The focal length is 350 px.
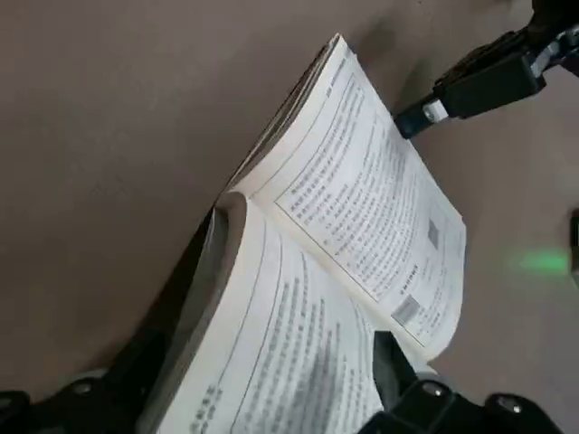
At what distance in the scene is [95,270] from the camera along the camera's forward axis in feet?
0.52

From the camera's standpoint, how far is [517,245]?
479 millimetres

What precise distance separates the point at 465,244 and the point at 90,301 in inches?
14.22

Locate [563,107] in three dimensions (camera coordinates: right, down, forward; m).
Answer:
(0.525, -0.222, 0.672)

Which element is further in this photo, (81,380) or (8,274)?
(8,274)

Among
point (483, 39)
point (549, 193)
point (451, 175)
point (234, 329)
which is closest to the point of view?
point (234, 329)

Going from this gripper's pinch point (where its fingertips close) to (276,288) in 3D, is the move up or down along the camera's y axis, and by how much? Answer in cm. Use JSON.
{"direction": "up", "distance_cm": 2.1}

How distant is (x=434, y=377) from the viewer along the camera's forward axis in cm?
10.2

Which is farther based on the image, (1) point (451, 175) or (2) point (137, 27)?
(1) point (451, 175)

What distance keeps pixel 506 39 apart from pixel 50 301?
1.075ft

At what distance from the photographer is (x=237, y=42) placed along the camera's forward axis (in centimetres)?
21.3

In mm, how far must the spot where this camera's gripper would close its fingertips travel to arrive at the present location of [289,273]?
29

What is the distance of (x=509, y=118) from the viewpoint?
49.0 centimetres

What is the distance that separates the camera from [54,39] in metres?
0.15

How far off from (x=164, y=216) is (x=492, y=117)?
1.467 ft

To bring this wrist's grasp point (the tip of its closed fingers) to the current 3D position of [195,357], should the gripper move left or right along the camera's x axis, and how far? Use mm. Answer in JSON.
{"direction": "left", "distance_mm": 25}

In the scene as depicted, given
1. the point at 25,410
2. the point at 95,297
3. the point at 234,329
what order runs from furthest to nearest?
the point at 95,297
the point at 234,329
the point at 25,410

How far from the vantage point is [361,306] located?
0.739ft

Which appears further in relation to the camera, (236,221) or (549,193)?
(549,193)

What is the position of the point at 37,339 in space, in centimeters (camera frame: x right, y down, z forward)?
(-10.4, 4.8, 14.3)

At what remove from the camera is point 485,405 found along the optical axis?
9.6 centimetres

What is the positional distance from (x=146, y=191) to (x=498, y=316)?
17.02 inches

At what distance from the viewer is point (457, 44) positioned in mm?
401

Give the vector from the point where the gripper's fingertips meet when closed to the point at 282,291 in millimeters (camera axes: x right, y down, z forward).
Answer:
(4, -19, 2)

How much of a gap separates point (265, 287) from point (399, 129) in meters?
0.20

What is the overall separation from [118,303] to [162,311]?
0.83 inches

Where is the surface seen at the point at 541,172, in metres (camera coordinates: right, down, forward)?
(0.407, -0.081, 0.565)
